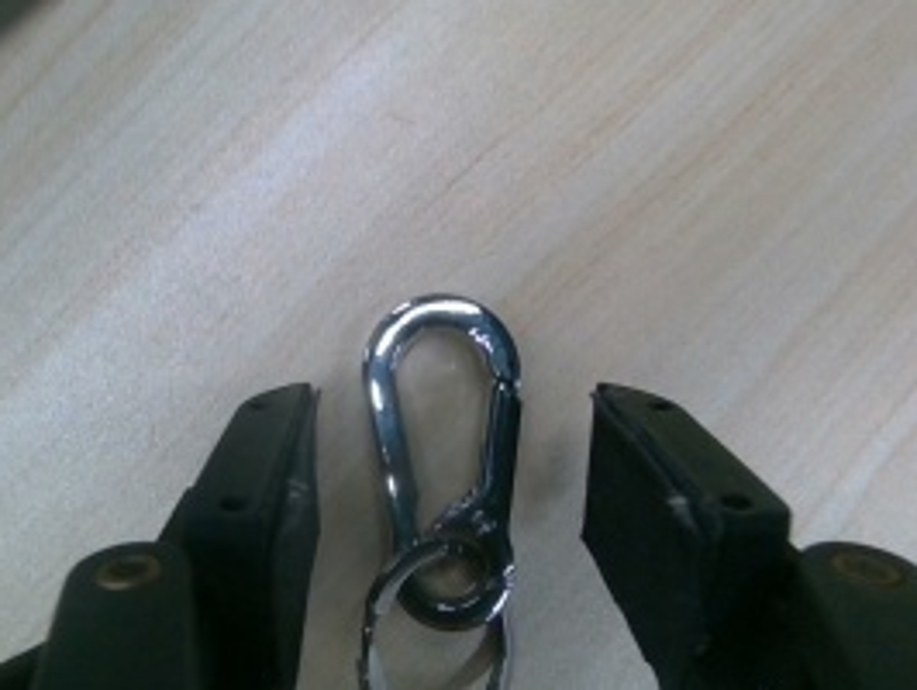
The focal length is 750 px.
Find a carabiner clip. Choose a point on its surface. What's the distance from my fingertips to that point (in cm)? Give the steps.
Where the fingertips would meet: pixel (446, 446), depth ≈ 11.4 cm
Carabiner clip: pixel (470, 522), depth ≈ 10.0 cm
Ahead = object depth − fingertip depth = 10.0 − 11.4 = -1.4 cm
Right of the fingertips ≈ 0.2 cm
Down from the fingertips ≈ 0.9 cm
Total distance = √(ahead² + right² + down²) = √((-1.4)² + 0.2² + 0.9²) = 1.7 cm
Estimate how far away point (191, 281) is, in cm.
11.2
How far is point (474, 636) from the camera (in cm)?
11.8
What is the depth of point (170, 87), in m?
0.11
